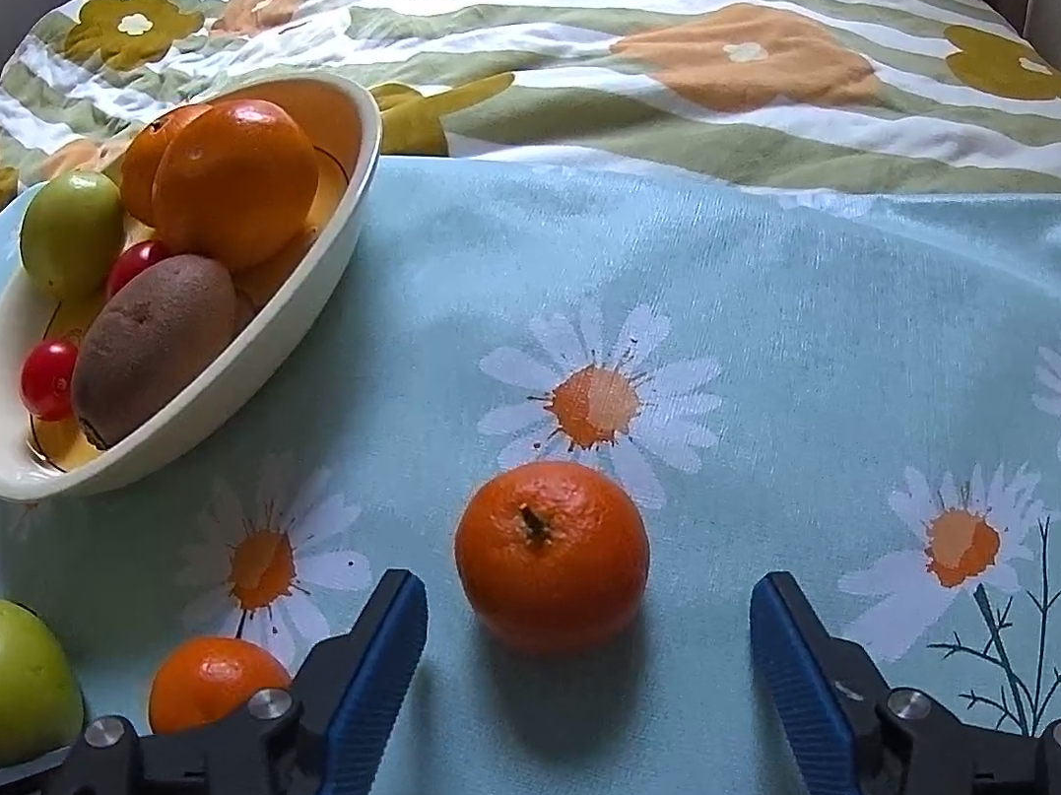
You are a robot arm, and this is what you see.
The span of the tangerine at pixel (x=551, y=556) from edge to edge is 4 cm.
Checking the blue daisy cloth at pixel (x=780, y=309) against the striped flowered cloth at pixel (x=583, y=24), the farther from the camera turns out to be the striped flowered cloth.
